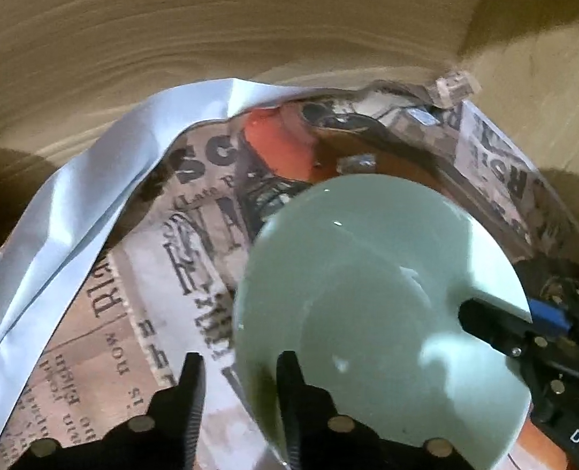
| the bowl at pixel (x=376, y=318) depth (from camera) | 15.7 centimetres |
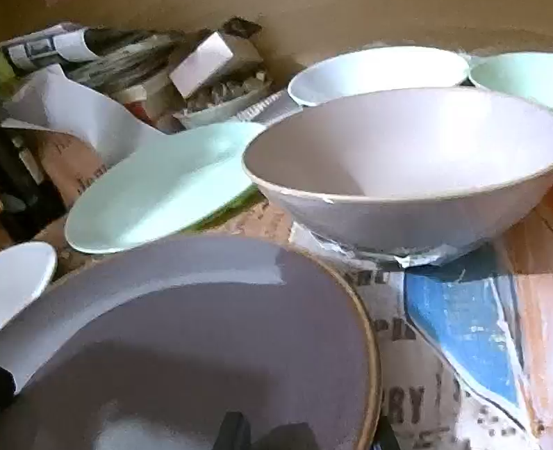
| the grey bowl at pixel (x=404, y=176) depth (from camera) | 25.5 centimetres |
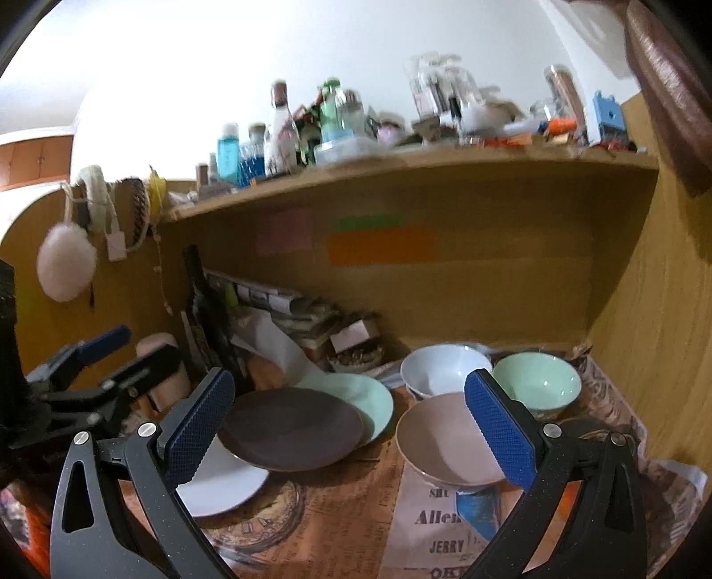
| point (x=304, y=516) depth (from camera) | 21.3 centimetres |
